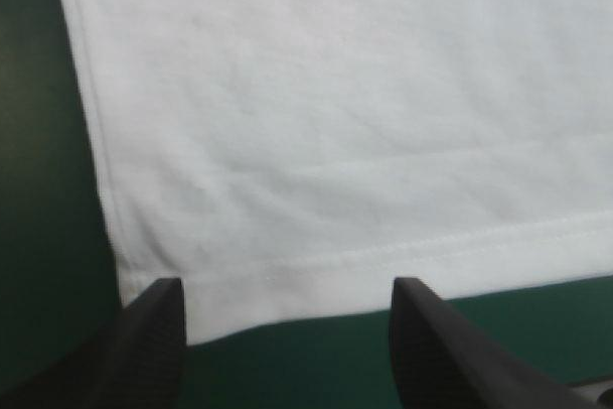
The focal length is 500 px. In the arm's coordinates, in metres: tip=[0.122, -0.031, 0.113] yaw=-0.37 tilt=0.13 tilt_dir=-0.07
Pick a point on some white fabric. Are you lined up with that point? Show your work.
White fabric: at (314, 133)
Spot straight below the gripper: (274, 237)
Gap right in the image: about 0.014 m
Gap up in the image: about 0.033 m
Image right, in the arm's axes = (cos(yaw), sin(yaw)) = (cos(-0.37), sin(-0.37)) = (0.932, -0.362)
Image up, in the arm's axes = (-sin(yaw), cos(yaw)) = (0.362, 0.932)
Move = gap right * image right + gap up * image up = 0.014 * (0.932, -0.362) + 0.033 * (0.362, 0.932) = (0.025, 0.026) m
Goal = tip + move = (0.122, -0.031) + (0.025, 0.026) = (0.147, -0.005) m
Length of the move = sqrt(0.025^2 + 0.026^2) = 0.036 m
Lined up (within 0.02 m)? 0.036 >= 0.02, so no
